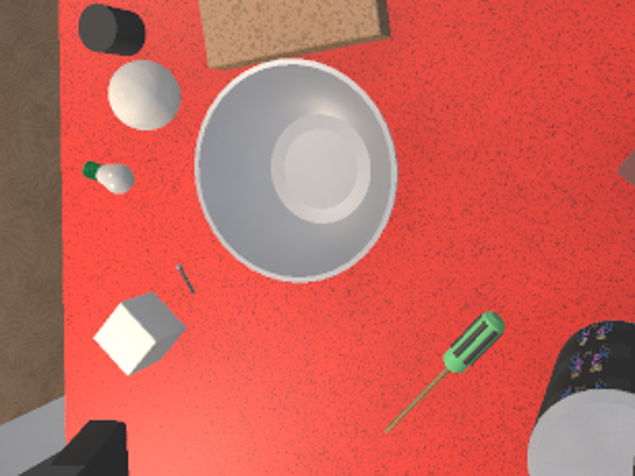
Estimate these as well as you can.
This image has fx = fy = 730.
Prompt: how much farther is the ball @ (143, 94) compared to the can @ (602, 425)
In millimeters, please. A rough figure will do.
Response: 164mm

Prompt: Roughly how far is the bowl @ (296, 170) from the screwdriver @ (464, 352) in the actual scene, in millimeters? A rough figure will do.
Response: 149mm

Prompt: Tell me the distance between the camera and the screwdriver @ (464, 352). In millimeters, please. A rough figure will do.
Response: 412mm

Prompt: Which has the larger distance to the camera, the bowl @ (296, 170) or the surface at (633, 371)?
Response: the bowl @ (296, 170)

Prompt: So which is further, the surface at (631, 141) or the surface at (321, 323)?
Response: the surface at (321, 323)

